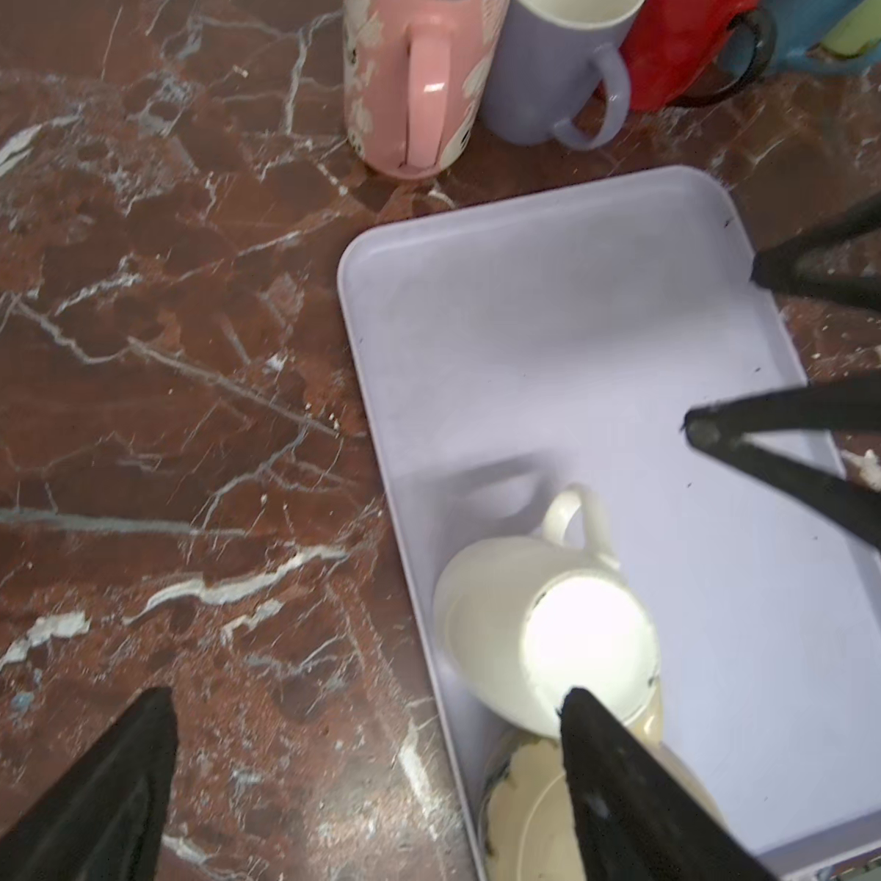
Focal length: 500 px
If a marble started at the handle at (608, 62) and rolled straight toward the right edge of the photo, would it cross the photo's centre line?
no

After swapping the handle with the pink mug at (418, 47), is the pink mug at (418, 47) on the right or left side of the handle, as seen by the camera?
right

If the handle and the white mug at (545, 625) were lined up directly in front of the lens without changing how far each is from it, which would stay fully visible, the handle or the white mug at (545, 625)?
the white mug

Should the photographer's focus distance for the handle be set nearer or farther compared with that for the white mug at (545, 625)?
farther

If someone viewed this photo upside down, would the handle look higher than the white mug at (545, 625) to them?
no

